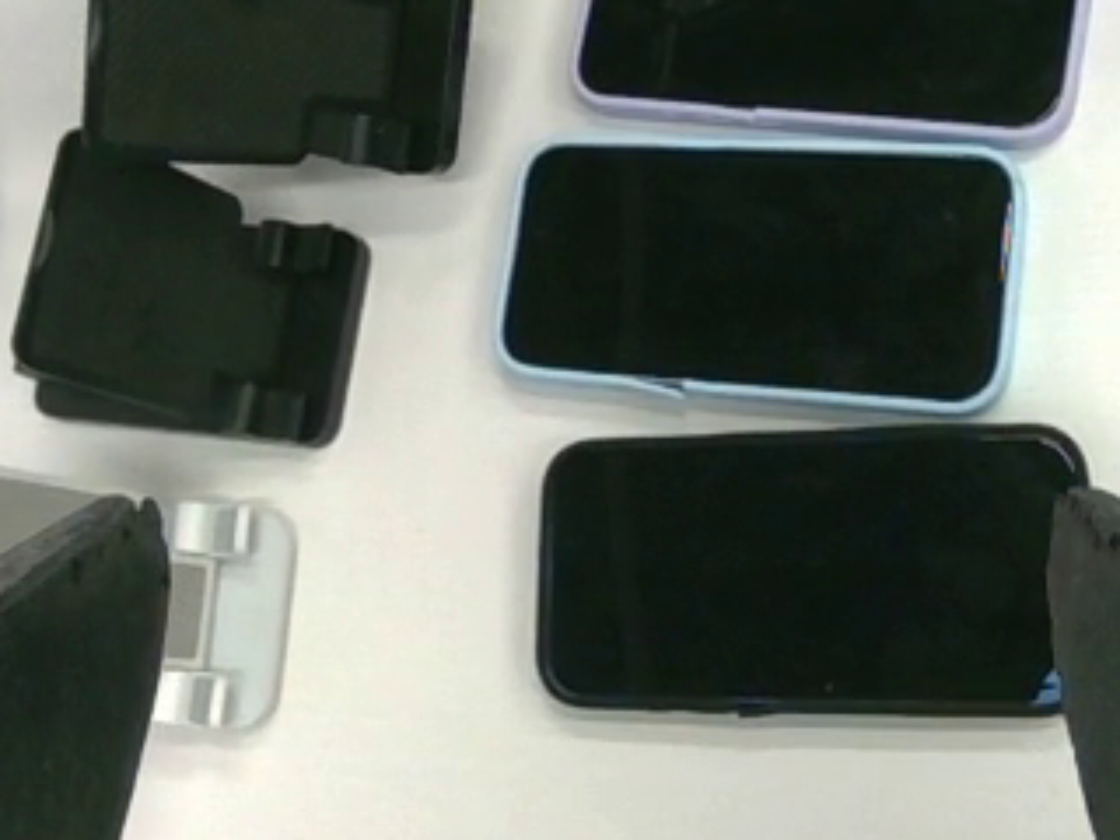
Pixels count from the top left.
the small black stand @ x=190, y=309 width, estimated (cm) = 7.3
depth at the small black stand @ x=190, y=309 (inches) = 17.5
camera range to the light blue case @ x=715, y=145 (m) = 0.446
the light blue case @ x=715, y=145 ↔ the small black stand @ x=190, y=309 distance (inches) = 6.4
